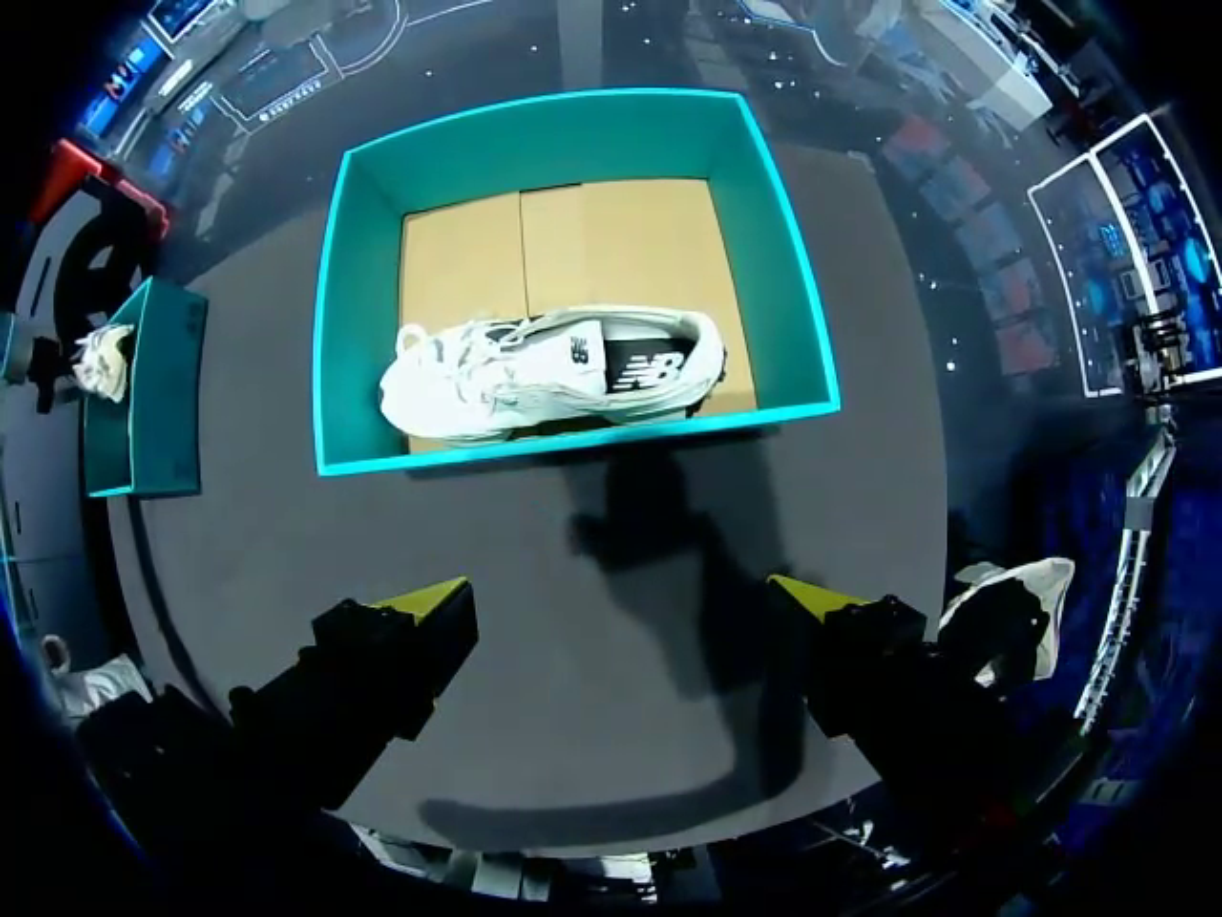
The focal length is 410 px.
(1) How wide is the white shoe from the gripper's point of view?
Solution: 0.077 m
